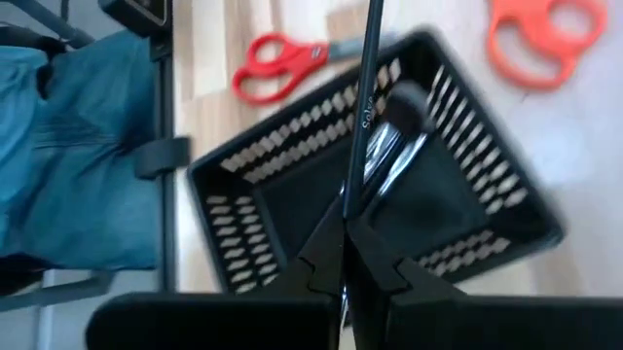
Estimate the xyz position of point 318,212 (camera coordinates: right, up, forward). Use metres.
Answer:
(0.005, -0.024, 0.210)

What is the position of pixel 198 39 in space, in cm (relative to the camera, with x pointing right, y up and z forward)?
(-10.0, 12.1, 27.8)

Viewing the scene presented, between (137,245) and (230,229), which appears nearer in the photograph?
(230,229)

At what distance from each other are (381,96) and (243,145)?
3.30 inches

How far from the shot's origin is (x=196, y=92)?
0.874 ft

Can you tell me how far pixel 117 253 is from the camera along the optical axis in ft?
1.732

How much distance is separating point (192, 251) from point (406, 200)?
0.523ft

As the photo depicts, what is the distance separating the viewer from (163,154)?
0.836 feet

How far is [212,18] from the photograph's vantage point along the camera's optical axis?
0.277 meters

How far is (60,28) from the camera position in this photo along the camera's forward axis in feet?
2.327

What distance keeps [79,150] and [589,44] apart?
0.669 meters

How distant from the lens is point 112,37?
1.920ft

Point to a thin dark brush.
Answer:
(362, 97)

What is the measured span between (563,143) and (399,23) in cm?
12.5

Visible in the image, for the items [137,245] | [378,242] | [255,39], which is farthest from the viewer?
[137,245]

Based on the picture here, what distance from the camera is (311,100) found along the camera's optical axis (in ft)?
0.564

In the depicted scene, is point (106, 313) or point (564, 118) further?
point (564, 118)

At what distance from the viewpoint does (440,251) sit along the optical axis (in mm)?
175
